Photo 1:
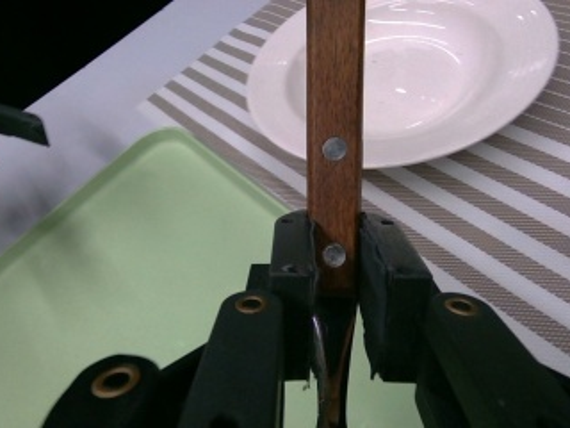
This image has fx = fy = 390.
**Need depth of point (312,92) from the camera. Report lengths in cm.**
~8.4 centimeters

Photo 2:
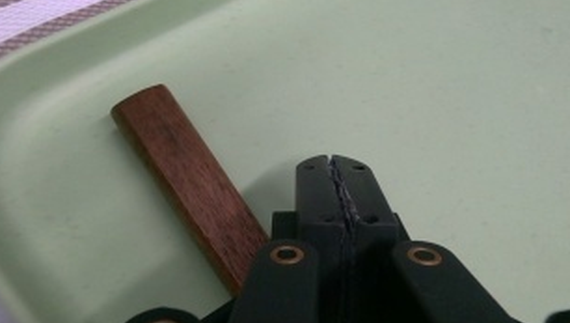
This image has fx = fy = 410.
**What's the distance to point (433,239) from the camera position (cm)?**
~11.9 centimeters

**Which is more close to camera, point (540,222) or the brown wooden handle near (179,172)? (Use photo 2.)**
the brown wooden handle near (179,172)

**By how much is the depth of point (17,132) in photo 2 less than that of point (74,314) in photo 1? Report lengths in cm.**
17.0 centimeters

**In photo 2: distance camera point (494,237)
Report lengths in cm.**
~12.4 centimeters

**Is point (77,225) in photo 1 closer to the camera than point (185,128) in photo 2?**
no

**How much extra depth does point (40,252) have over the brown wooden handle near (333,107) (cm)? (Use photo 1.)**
~23.7 centimeters

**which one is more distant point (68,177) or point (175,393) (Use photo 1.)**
point (68,177)

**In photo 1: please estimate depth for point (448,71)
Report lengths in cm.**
~28.2 centimeters

